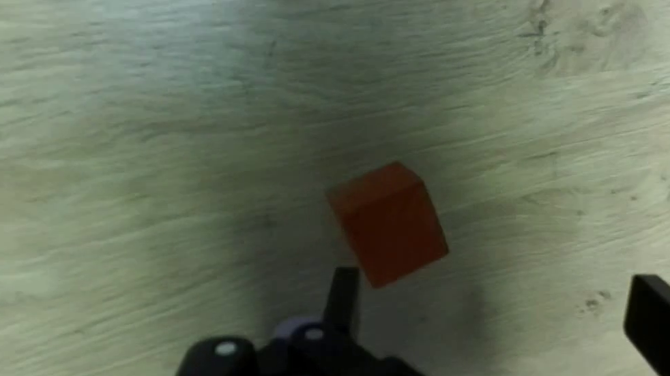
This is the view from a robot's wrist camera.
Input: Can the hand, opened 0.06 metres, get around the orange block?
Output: yes
